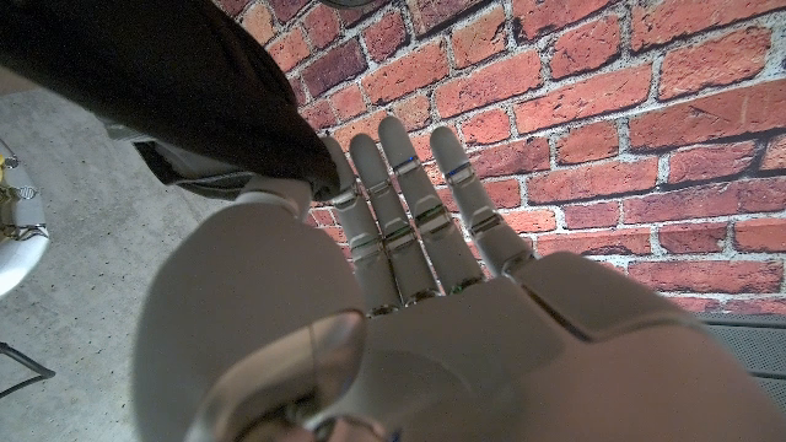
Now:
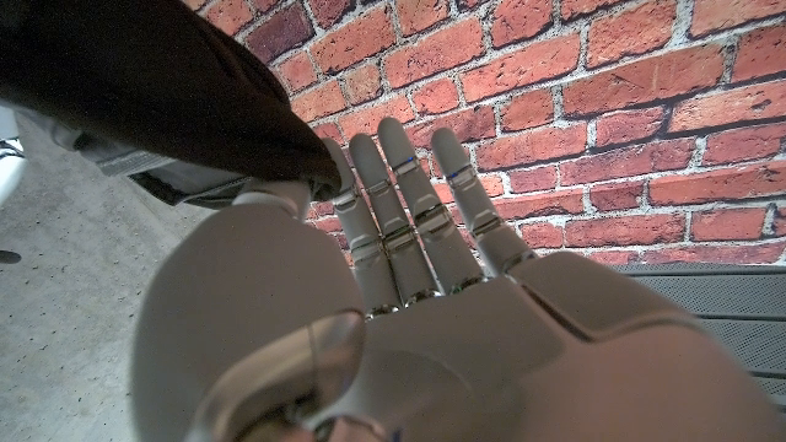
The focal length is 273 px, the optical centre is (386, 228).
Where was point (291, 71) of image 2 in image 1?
[342, 102]
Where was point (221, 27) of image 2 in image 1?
[280, 61]
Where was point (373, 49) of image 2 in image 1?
[425, 81]
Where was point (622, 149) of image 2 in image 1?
[700, 186]
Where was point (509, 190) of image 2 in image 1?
[562, 226]
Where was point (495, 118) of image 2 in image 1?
[550, 150]
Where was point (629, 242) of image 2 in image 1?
[708, 289]
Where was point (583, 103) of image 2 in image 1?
[654, 136]
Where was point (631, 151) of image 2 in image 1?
[712, 189]
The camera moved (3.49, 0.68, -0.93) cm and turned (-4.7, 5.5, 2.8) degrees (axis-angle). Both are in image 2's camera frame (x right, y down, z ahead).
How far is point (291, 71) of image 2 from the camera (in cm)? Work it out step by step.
In image 1: (342, 102)
Lens distortion: small, but non-square pixels can throw off triangulation
Estimated depth ≈ 61.2 cm
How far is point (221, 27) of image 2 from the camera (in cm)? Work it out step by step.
In image 1: (280, 61)
Lens distortion: small, but non-square pixels can throw off triangulation
Estimated depth ≈ 60.8 cm
